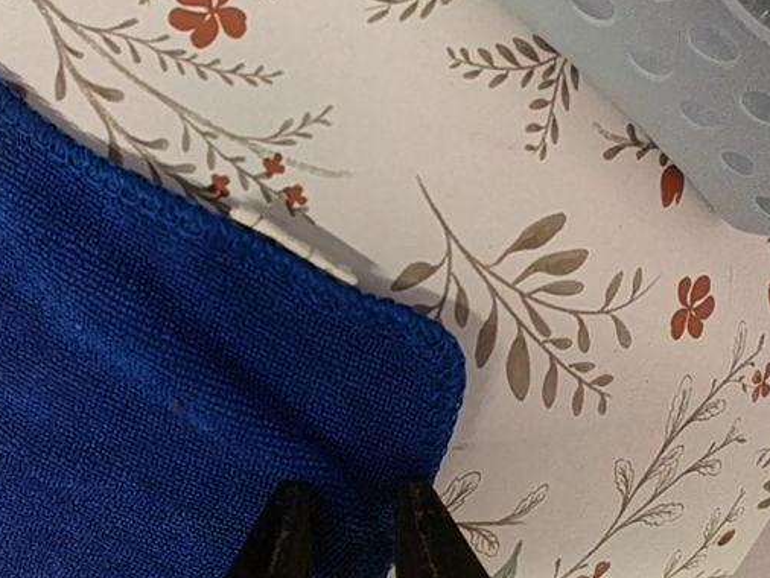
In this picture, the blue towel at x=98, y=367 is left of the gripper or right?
left
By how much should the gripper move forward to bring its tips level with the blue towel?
about 0.6 centimetres
